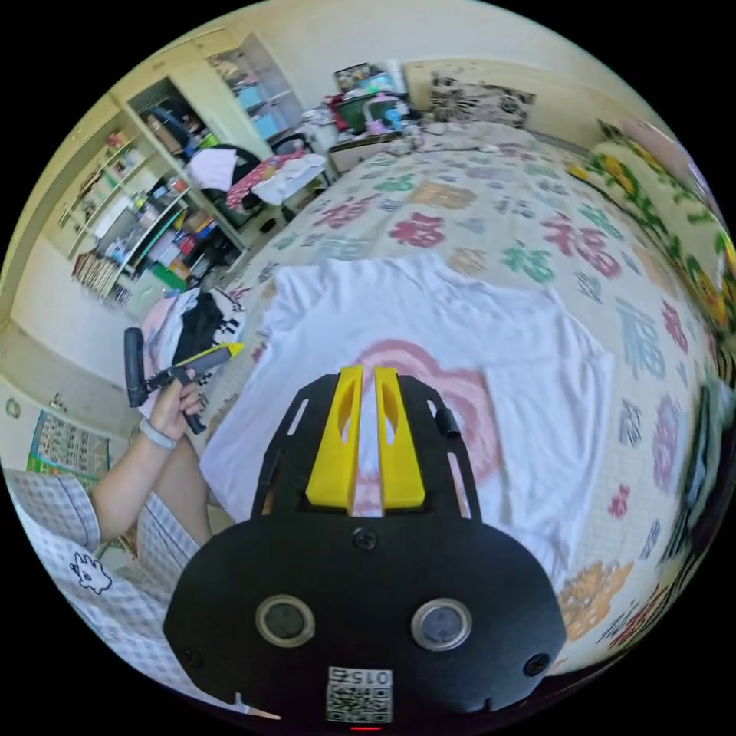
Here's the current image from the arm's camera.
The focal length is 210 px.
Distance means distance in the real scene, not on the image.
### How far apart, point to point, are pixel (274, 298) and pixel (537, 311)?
about 22.7 in

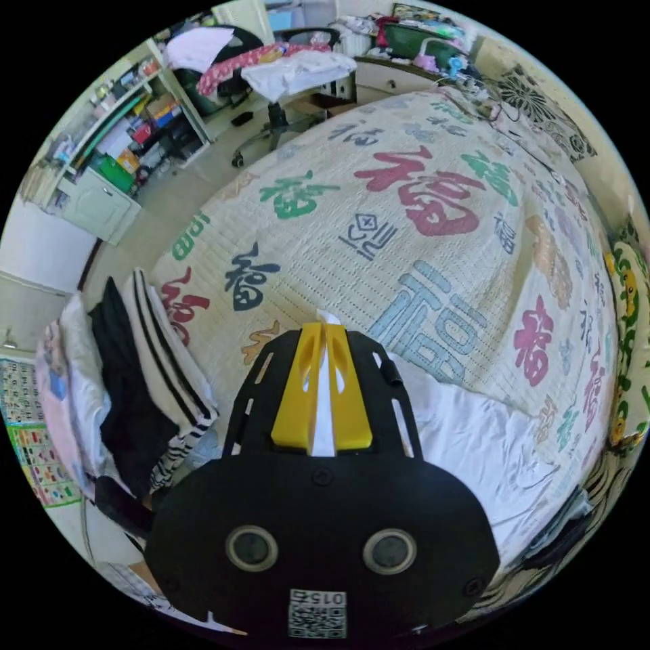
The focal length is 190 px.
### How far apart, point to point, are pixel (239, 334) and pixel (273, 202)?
about 8.6 in

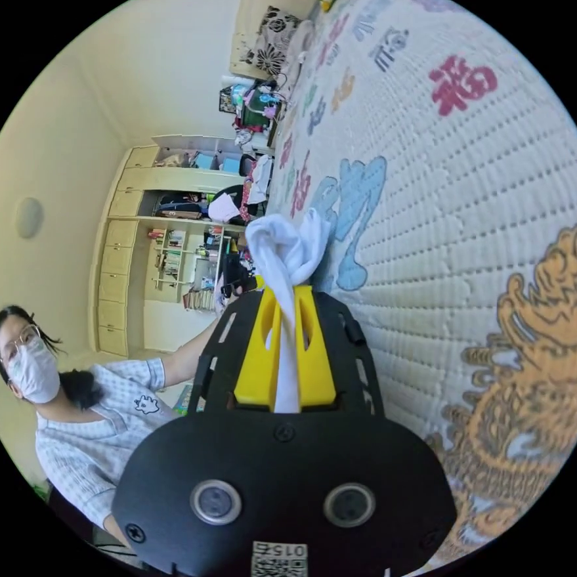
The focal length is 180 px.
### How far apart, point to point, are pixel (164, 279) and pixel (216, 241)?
about 45.5 in

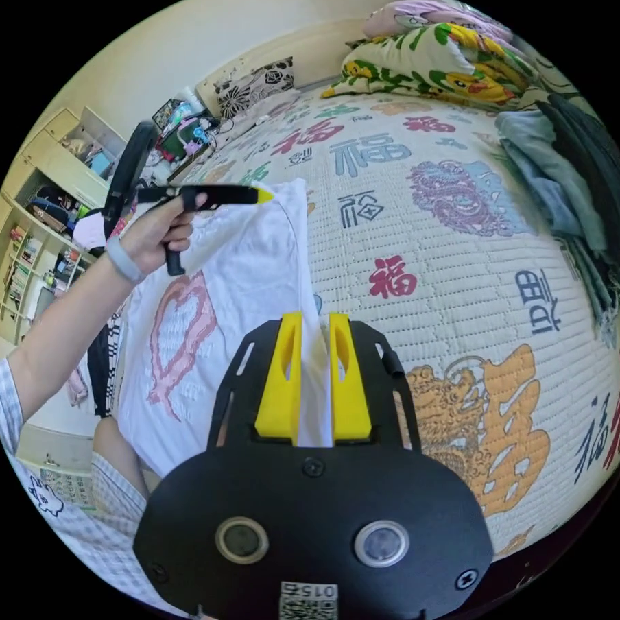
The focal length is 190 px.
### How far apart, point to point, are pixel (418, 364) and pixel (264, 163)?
about 23.0 in

